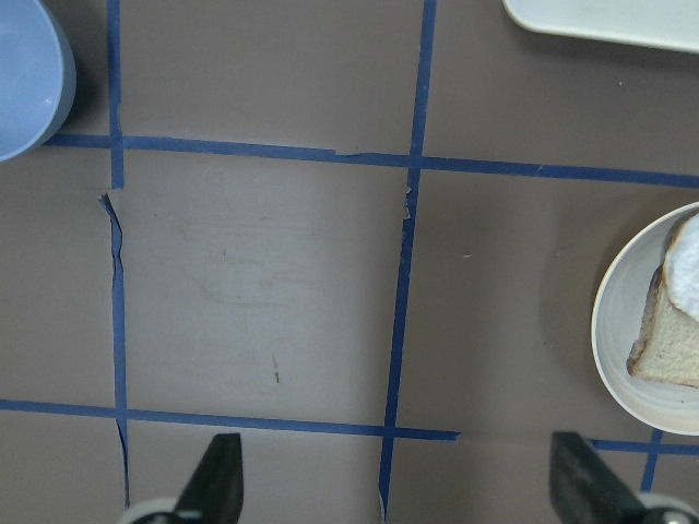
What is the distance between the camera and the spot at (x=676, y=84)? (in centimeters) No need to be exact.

Looks like 39 cm.

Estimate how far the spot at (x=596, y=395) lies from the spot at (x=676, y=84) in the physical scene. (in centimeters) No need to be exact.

About 26 cm, straight-line.

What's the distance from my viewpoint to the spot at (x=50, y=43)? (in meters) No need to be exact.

Close to 0.38 m.

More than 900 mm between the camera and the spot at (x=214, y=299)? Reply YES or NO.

NO

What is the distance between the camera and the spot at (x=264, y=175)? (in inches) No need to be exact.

16 in.

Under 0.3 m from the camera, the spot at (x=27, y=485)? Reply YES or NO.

NO

